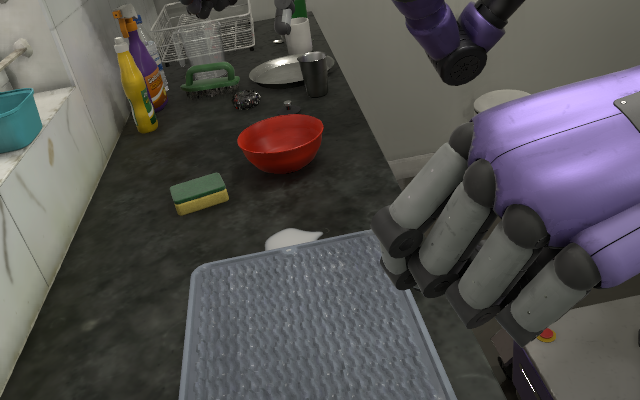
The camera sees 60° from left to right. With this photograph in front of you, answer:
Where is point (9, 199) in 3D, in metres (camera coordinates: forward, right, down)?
(0.804, -0.447, -0.001)

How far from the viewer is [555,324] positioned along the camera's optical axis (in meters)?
1.36

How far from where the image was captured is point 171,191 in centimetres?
101.3

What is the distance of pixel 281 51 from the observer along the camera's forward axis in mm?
1777

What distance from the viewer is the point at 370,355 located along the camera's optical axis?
654 mm

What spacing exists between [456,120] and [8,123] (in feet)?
6.54

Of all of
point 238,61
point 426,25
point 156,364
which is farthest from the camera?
point 238,61

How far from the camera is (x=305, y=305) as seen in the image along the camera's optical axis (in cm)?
74.5

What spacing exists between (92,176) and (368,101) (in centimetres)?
148.3

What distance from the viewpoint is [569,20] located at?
2.33 m

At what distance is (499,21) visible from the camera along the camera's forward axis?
4.050 feet

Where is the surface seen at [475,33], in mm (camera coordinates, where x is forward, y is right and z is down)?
(1247, 347, -372)

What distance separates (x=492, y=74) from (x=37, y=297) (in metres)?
2.08

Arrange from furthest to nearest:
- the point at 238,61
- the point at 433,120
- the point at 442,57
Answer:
the point at 433,120
the point at 238,61
the point at 442,57

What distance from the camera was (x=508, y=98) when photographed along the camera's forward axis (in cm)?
225.2

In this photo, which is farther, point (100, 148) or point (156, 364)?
point (100, 148)

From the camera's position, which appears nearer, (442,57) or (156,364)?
(156,364)

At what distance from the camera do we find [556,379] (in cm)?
123.1

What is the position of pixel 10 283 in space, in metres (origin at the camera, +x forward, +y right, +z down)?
(0.764, -0.423, 0.114)

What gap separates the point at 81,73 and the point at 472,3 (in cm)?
87.6

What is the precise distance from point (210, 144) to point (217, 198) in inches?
10.79

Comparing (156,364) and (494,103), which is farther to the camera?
(494,103)

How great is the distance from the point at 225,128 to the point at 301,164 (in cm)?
34.1
